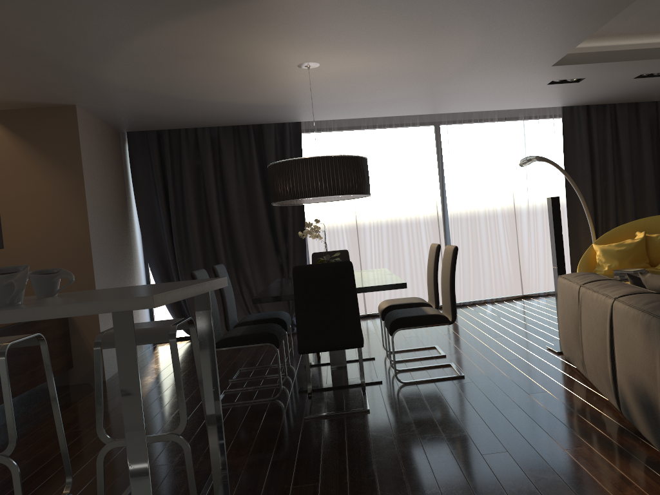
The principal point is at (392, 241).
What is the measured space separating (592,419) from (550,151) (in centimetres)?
539

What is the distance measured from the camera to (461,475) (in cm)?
256

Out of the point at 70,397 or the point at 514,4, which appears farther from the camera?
the point at 70,397

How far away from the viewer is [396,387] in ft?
13.3

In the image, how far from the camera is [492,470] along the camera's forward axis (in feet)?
8.45

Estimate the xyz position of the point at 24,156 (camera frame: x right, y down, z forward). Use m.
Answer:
(-3.27, -0.76, 5.04)

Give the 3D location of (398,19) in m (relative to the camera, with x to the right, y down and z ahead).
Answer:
(0.04, -1.46, 3.73)

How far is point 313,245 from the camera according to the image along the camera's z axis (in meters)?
7.23

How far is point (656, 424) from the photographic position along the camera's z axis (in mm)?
2466

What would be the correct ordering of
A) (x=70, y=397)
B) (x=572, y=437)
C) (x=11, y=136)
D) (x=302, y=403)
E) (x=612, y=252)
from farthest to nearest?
(x=612, y=252), (x=11, y=136), (x=70, y=397), (x=302, y=403), (x=572, y=437)

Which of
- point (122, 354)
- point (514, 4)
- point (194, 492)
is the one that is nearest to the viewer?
point (122, 354)

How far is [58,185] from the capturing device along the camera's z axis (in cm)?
507

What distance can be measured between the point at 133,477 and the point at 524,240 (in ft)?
21.7

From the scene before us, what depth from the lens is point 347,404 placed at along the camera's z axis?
12.4 ft

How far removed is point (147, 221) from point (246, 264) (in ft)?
4.16

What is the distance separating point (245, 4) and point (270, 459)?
8.30ft

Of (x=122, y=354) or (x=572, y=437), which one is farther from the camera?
(x=572, y=437)

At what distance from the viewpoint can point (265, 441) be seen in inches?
127

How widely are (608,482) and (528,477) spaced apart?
0.33 meters

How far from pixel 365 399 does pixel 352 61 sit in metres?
2.62

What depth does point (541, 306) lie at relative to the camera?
7.01m

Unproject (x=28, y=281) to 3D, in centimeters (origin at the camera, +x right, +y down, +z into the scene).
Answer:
(-325, 36, 506)
